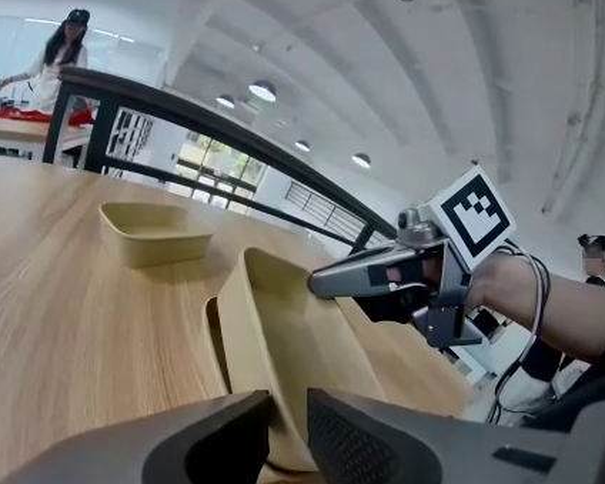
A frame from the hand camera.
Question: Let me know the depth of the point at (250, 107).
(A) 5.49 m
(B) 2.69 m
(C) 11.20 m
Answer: (A)

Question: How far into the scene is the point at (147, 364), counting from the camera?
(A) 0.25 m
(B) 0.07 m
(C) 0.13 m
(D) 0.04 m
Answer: (C)

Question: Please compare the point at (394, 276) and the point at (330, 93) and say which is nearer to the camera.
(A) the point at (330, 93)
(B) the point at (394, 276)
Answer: (B)

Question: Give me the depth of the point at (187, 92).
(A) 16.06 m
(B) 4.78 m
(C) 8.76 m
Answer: (B)

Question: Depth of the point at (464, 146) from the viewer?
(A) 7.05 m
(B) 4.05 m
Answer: (B)

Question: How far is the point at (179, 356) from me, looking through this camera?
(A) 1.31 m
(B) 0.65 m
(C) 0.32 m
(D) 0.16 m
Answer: (D)

